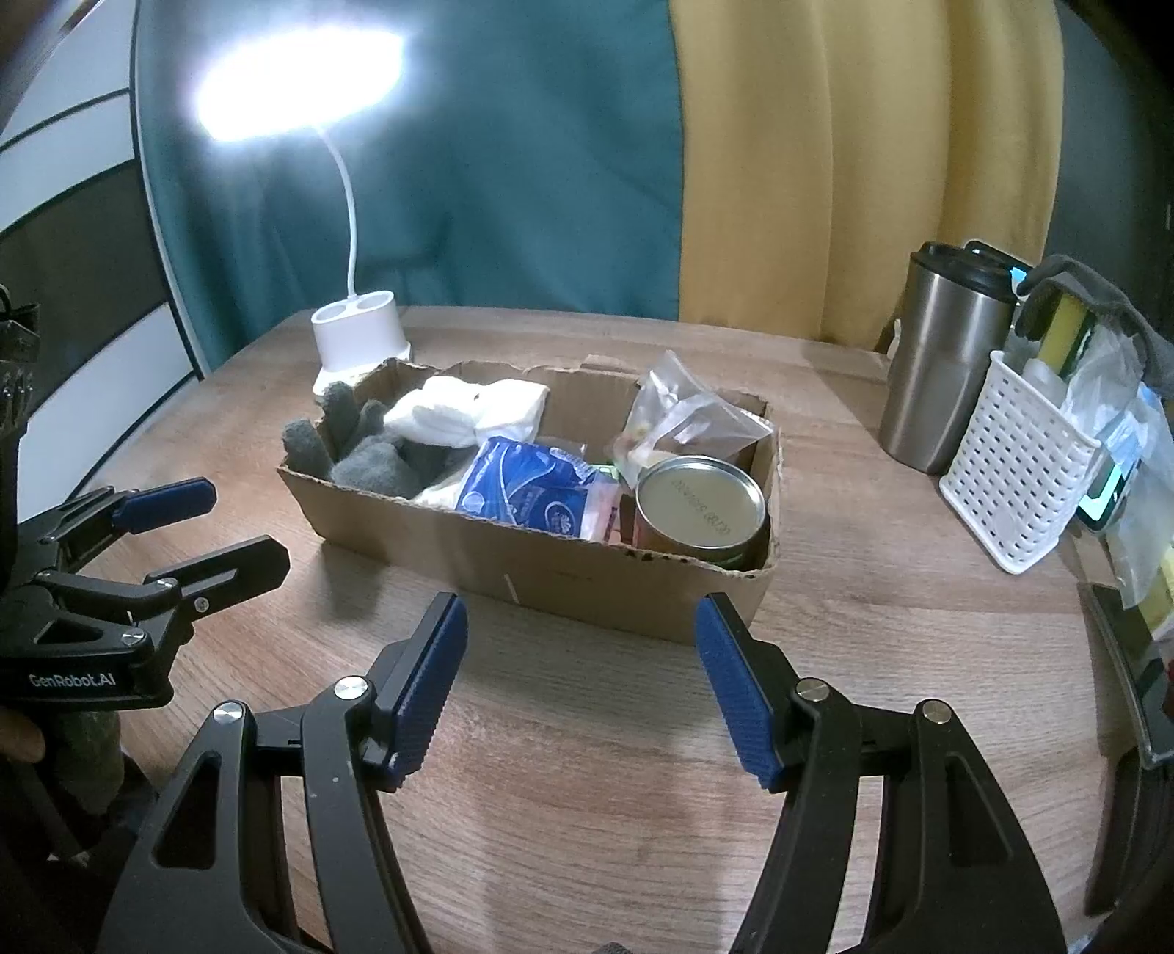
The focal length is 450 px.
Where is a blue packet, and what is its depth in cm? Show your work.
Position in the image: (523, 485)
Edges: (470, 470), (588, 500)
Size in the image = √((588 - 470)² + (500 - 470)²) = 122 px
Physical size ≈ 5.8 cm
Depth = focal length × physical size / size in the image = 450 × 5.8 / 122 = 21.4 cm
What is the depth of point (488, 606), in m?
0.223
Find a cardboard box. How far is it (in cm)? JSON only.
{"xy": [605, 584], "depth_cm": 18.0}
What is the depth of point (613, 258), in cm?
45.2
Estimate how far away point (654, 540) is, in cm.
17.1
